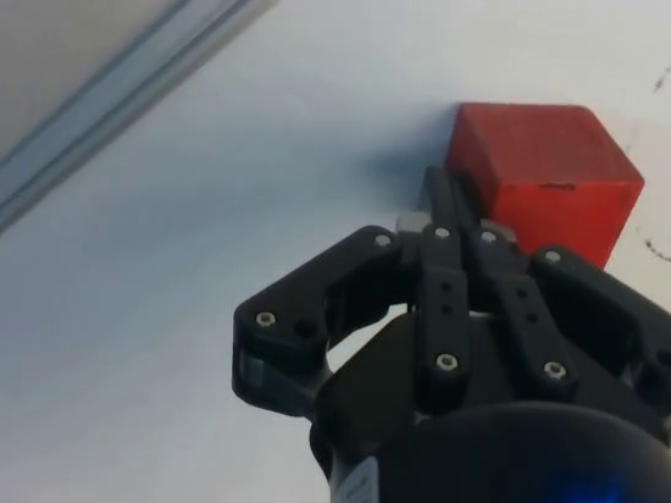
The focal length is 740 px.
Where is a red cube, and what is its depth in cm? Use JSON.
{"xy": [544, 176], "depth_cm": 23.4}
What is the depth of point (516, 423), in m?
0.119
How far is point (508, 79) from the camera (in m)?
0.259
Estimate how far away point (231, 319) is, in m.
0.327
